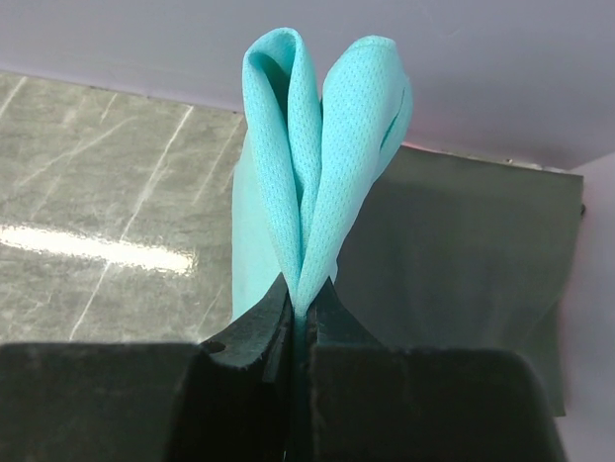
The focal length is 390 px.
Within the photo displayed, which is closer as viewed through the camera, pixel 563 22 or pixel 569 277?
pixel 563 22

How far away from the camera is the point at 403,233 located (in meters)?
0.32

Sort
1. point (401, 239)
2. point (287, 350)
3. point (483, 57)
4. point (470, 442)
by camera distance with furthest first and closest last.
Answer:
point (401, 239) → point (483, 57) → point (287, 350) → point (470, 442)

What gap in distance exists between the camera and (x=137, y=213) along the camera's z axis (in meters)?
0.34

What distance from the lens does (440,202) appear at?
1.060 ft

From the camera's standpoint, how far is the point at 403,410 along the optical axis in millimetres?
30

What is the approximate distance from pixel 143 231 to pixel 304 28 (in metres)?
0.22

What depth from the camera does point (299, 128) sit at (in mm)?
110

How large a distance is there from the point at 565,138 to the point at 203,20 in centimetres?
28.3

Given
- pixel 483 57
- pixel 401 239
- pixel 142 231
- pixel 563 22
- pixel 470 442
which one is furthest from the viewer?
pixel 142 231

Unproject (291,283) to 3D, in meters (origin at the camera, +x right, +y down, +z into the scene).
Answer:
(-0.004, 0.014, 0.107)

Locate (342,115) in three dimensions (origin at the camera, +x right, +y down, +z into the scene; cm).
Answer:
(1.0, -3.2, 10.7)

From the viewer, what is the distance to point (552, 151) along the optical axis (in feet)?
1.08

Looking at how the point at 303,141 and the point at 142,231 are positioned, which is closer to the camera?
the point at 303,141

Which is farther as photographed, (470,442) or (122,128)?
(122,128)

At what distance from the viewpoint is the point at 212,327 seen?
0.33 m

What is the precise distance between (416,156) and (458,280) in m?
0.11

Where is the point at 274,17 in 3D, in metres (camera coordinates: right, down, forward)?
(-0.019, -0.123, 0.222)

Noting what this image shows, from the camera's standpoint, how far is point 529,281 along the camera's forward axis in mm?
319

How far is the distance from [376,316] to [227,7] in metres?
0.23

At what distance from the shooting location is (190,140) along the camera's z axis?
1.145ft

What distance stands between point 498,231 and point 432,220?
0.190 ft

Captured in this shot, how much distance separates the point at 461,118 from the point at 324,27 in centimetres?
14.0
